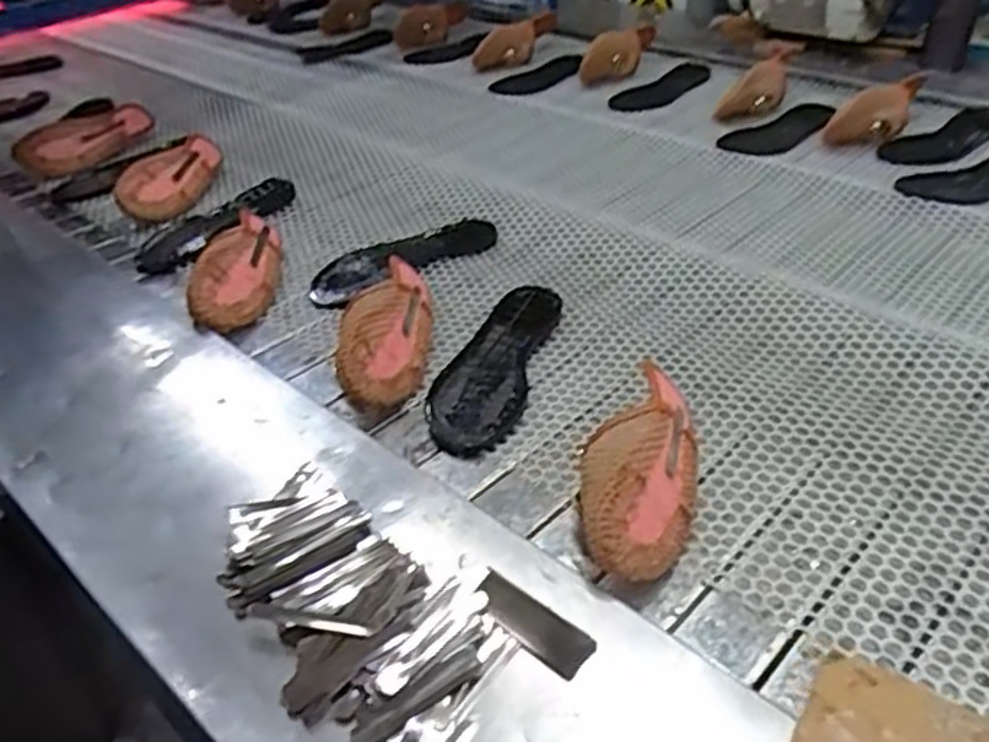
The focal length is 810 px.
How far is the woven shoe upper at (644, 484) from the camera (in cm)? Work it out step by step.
Edge pixels: (644, 359), (634, 583)
Physical size ≈ 17.8 cm
Size in pixels = sqrt((644 - 634)^2 + (583 - 359)^2) = 224 px
Distance from the camera = focal length * physical size / size in pixels = 810 * 17.8 / 224 = 64.4 cm
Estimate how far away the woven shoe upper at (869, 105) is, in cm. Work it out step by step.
Edge pixels: (823, 142), (927, 73)
Physical size ≈ 18.3 cm
Size in pixels = sqrt((927 - 823)^2 + (142 - 73)^2) = 125 px
Distance from the camera = focal length * physical size / size in pixels = 810 * 18.3 / 125 = 118.6 cm
